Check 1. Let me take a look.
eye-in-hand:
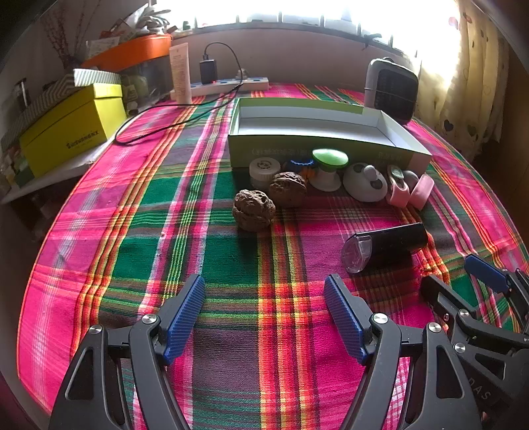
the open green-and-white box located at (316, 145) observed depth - 17.6 cm
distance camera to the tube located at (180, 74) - 30.6 cm
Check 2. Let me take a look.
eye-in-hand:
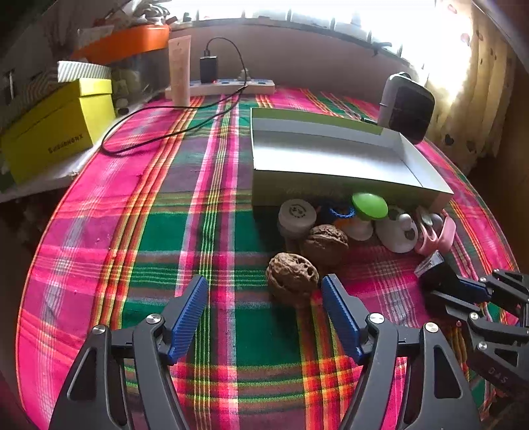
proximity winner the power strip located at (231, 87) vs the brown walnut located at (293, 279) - the brown walnut
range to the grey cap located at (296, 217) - 14.2 cm
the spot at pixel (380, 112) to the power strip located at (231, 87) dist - 31.7 cm
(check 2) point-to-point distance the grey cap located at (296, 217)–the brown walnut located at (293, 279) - 5.1 cm
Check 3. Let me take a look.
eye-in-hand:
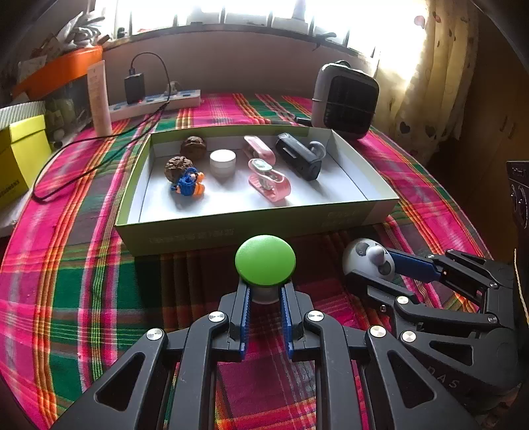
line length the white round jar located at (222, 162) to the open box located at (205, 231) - 9.1 cm
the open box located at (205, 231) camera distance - 13.1 cm
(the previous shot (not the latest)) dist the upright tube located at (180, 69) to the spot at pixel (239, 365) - 40.9 cm
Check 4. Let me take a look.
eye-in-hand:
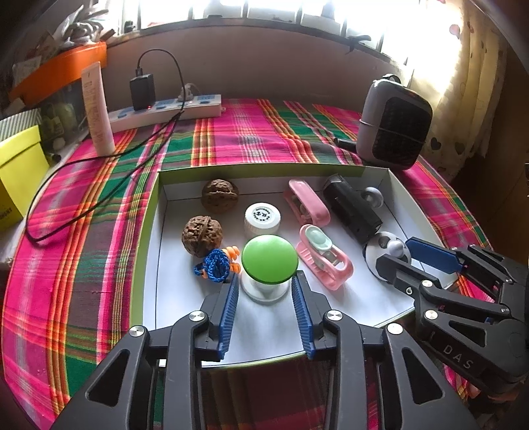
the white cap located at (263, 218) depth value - 15.1 cm
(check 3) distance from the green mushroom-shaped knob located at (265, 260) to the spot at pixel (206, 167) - 14.8 cm
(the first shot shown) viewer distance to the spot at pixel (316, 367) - 8.9 cm
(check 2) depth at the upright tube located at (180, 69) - 25.9 cm
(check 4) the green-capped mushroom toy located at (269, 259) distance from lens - 11.6 cm
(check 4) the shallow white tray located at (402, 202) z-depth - 18.4 cm
